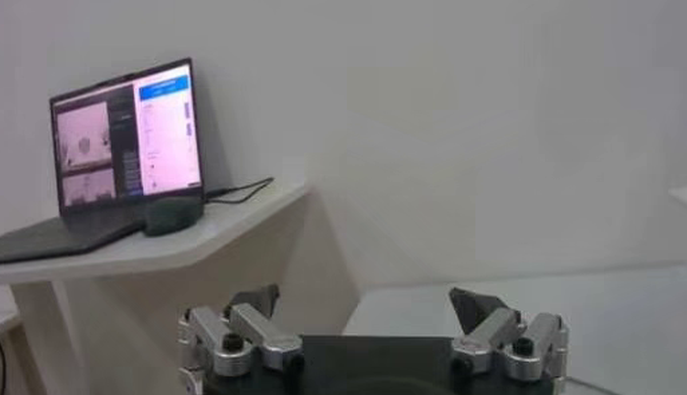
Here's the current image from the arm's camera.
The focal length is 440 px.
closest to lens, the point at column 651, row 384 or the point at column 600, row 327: The point at column 651, row 384.
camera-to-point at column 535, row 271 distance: 685 mm.
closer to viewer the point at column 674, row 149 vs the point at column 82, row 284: The point at column 674, row 149.
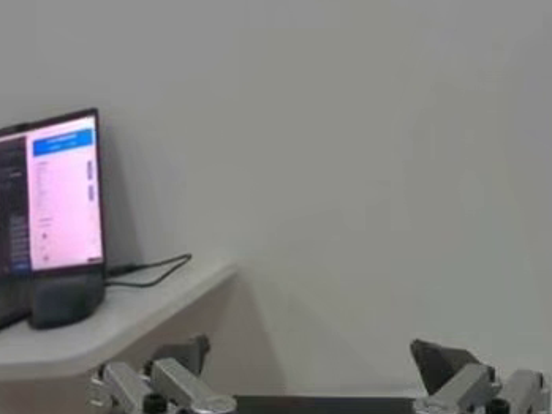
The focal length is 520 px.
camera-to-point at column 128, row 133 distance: 801 mm.
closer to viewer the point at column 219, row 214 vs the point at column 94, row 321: The point at column 94, row 321.
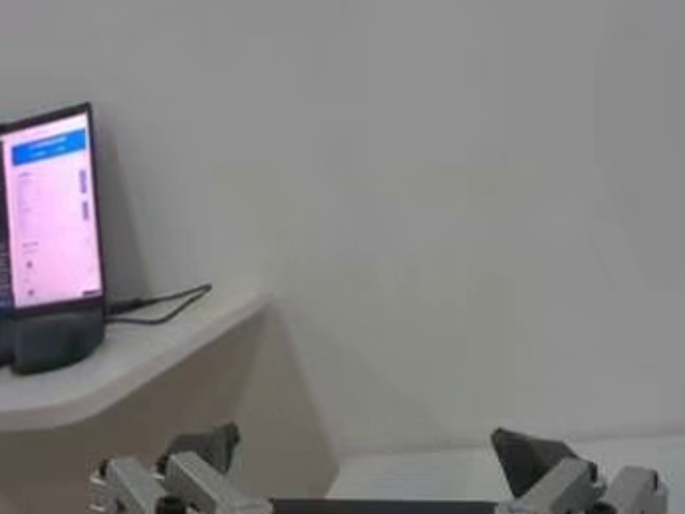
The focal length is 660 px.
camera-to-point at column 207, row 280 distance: 796 mm.
